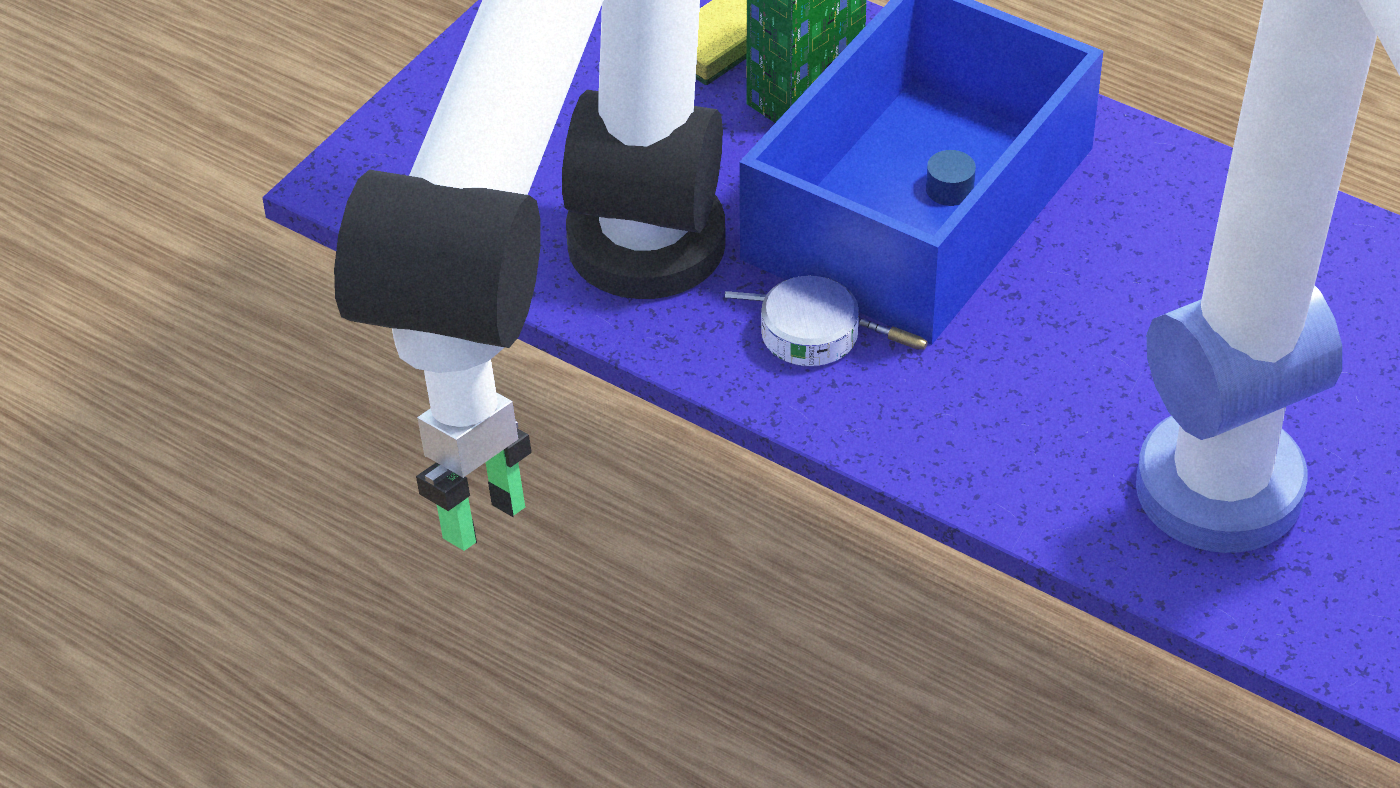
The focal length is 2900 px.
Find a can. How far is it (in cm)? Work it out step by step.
Location: (809, 321)
Endpoints: (761, 321), (857, 321)
Apparent size = 857 - 761 = 96 px
Real size ~ 8.3 cm
Depth = focal length * real size / apparent size = 2900 * 8.3 / 96 = 250.7 cm
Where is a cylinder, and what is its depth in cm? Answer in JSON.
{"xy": [950, 177], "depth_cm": 264.9}
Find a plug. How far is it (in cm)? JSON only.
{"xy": [897, 335], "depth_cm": 254.5}
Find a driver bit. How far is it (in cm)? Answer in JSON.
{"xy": [744, 296], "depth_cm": 258.8}
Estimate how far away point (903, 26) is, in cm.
270.9
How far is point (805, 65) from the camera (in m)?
2.692
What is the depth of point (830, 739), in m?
3.119
